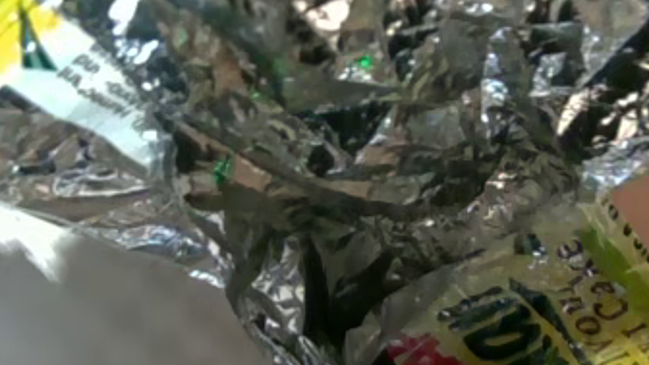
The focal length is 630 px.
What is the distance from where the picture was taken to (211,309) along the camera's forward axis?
8.59 inches

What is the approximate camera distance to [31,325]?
0.20m

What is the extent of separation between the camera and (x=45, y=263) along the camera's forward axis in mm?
196

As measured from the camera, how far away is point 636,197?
0.901 ft

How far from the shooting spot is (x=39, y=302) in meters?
0.20
